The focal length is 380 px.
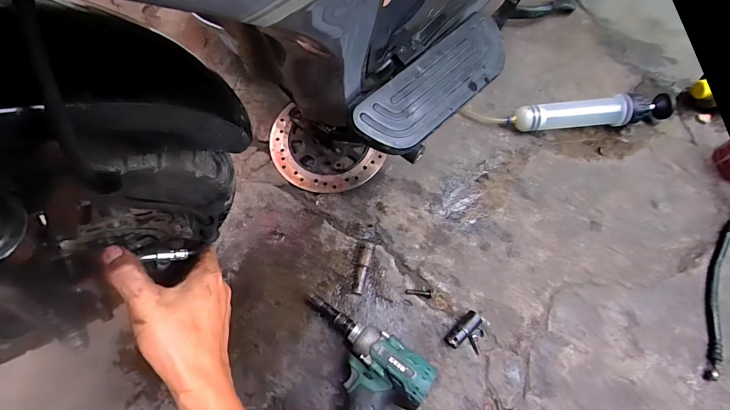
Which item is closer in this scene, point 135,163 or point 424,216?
point 135,163

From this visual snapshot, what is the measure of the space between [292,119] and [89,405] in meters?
0.531

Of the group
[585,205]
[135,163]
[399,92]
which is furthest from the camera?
[585,205]

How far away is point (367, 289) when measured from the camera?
578mm

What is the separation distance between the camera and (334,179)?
0.650 meters

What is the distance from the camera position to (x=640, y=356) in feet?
1.692

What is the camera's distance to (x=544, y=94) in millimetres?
719

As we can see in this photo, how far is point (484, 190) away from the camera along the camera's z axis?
2.128 ft

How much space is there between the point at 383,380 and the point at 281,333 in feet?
0.563

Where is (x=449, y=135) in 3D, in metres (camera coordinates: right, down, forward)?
(0.150, -0.124, 0.663)

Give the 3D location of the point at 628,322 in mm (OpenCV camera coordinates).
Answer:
(376, 168, 536)

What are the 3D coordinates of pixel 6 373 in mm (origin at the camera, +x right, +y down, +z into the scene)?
(-513, 241, 537)

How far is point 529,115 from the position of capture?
65.3cm

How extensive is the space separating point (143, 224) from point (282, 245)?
287 millimetres

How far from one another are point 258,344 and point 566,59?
77.6cm

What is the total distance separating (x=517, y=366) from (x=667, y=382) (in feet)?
0.626

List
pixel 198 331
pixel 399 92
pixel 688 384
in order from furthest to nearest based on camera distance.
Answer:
pixel 688 384 → pixel 399 92 → pixel 198 331

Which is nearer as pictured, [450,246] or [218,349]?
[218,349]

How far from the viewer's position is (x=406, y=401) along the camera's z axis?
0.475 m

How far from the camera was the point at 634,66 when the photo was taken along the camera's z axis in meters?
0.715

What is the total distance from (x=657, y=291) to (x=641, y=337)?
0.069 metres

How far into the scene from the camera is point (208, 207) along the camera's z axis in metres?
0.416

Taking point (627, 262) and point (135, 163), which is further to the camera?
point (627, 262)
